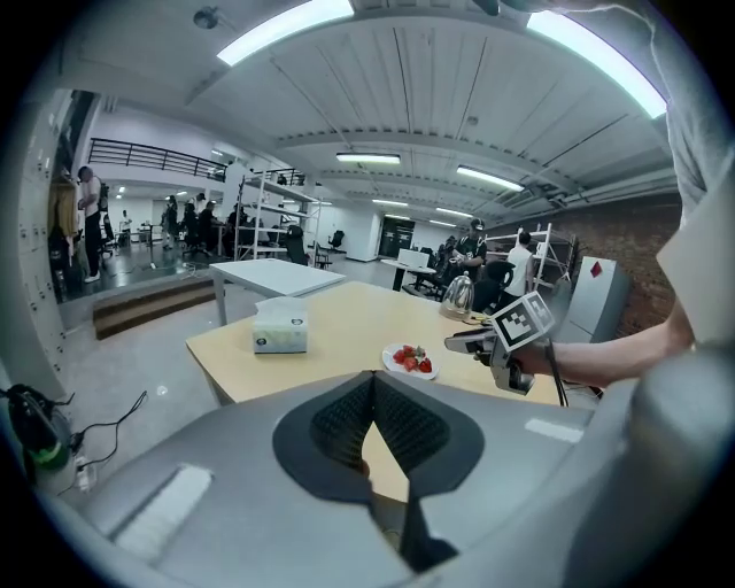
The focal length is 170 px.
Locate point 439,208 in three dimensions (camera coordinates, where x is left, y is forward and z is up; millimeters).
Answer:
(-1939, 4421, 2273)

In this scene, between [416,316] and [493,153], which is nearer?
[416,316]

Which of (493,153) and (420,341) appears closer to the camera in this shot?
(420,341)

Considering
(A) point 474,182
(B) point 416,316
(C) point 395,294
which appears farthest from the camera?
(A) point 474,182

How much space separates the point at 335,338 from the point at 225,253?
4.08m

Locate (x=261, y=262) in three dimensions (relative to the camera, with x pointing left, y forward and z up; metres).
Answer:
(0.856, 1.223, 0.210)

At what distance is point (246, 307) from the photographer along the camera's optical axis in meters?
2.07

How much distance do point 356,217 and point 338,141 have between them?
8.482ft

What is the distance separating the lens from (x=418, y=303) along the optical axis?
935 mm

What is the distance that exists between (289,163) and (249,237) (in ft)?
6.05

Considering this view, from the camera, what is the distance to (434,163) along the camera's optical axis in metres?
2.85

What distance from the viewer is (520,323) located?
0.676 ft

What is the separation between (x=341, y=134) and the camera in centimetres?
218.9

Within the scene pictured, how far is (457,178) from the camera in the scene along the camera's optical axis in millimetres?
3217

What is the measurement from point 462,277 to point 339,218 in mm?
4895

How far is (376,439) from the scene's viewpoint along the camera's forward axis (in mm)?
224

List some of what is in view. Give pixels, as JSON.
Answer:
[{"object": "plate", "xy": [396, 369]}]

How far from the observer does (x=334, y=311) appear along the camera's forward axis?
0.66m
